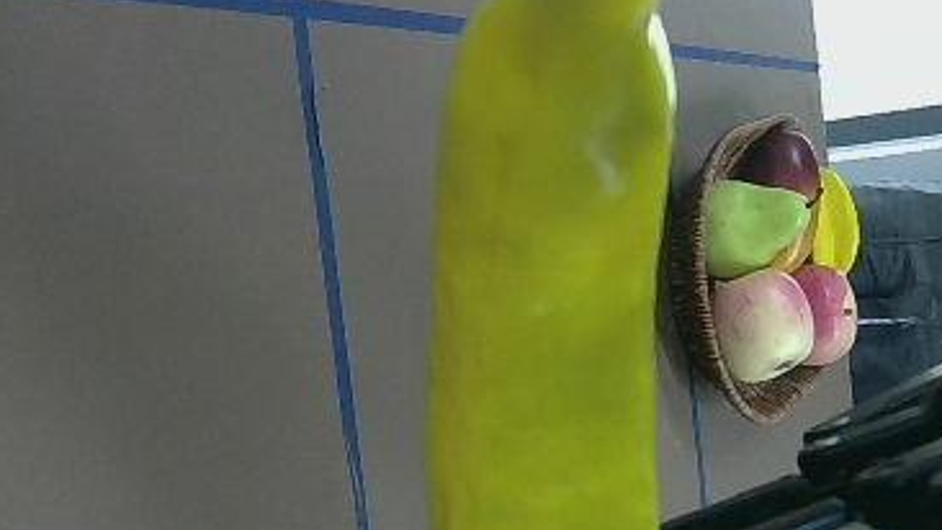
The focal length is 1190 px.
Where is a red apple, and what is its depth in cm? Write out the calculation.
Position in the image: (830, 294)
Edges: (819, 266), (836, 359)
Size in pixels = sqrt((836 - 819)^2 + (359 - 266)^2) = 95 px
Actual size ≈ 7.7 cm
Depth = focal length * actual size / size in pixels = 1190 * 7.7 / 95 = 96.5 cm
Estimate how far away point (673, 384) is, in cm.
87.5
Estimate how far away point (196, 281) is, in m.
0.496
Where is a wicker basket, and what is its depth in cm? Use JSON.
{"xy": [765, 402], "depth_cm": 93.0}
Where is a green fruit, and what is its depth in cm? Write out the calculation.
Position in the image: (755, 222)
Edges: (706, 230), (801, 230)
Size in pixels = 801 - 706 = 95 px
Actual size ≈ 7.2 cm
Depth = focal length * actual size / size in pixels = 1190 * 7.2 / 95 = 90.2 cm
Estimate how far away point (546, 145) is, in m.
0.156
